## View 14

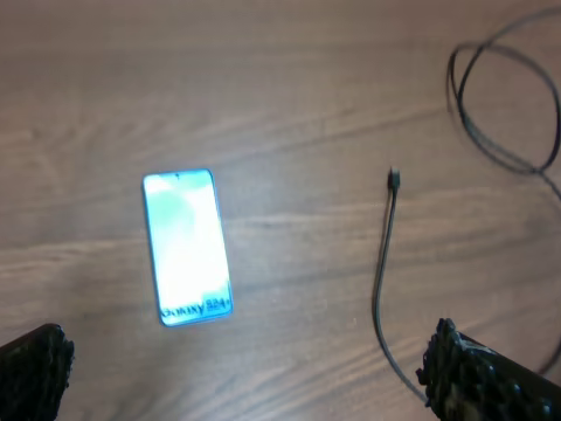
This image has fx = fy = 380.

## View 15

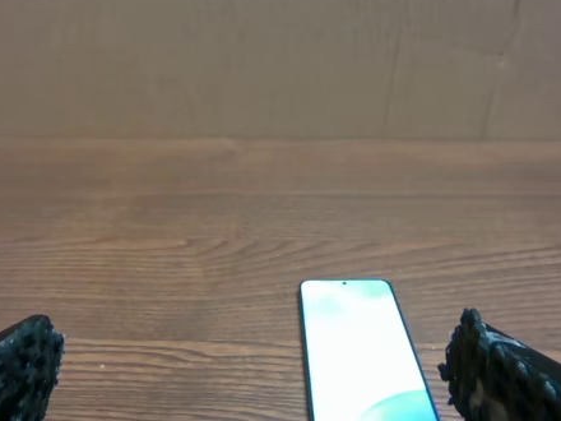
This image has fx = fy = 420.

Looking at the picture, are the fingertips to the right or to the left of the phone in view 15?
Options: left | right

left

